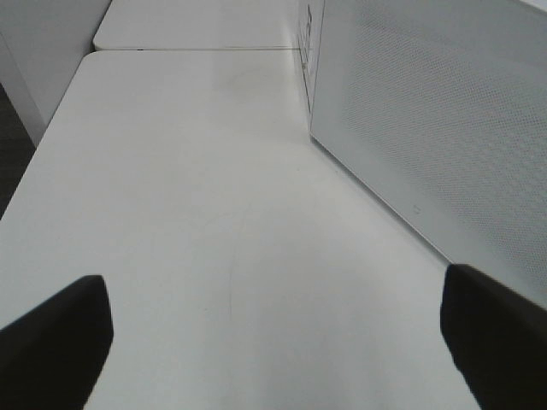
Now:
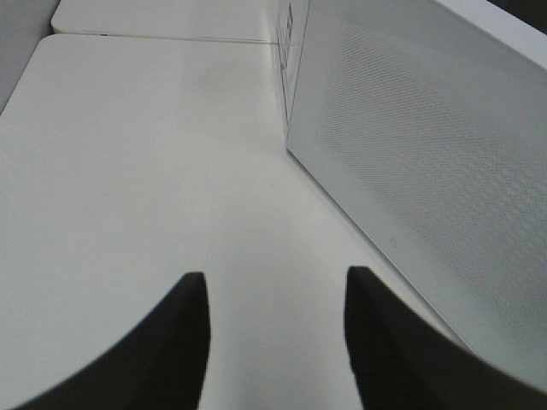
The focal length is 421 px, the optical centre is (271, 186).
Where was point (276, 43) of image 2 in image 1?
[297, 48]
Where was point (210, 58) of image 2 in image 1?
[237, 64]
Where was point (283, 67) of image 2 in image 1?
[304, 67]
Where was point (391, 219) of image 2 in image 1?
[413, 190]
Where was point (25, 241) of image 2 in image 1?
[77, 223]
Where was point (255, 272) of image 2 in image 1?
[286, 246]
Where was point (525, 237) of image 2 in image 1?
[538, 182]
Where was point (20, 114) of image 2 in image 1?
[69, 119]
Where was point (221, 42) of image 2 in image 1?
[246, 50]
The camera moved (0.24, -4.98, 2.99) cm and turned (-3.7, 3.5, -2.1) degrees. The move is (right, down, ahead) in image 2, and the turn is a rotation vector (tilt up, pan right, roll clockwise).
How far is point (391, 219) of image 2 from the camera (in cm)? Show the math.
In image 1: (413, 190)
Lens distortion: small
Without the rotation = (413, 190) rotated by (3.7, -3.5, 2.1) degrees = (385, 168)
Disparity in y = 168 - 219 = -51 px
Pixels from centre = 168 - 186 = -18 px
Depth = (focal length * move down - pixels from centre * move ahead) / disparity = (421 * (-4.98) - (-18) * 2.99) / (-51) = (-2096.58 - (-53.82)) / (-51) = -2042.76 / (-51) = 40.1 cm
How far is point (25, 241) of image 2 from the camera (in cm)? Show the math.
In image 1: (77, 223)
Lens distortion: small
Without the rotation = (77, 223) rotated by (3.7, -3.5, 2.1) degrees = (45, 189)
Disparity in y = 189 - 241 = -52 px
Pixels from centre = 189 - 186 = 3 px
Depth = (focal length * move down - pixels from centre * move ahead) / disparity = (421 * (-4.98) - 3 * 2.99) / (-52) = (-2096.58 - 8.97) / (-52) = -2105.55 / (-52) = 40.5 cm
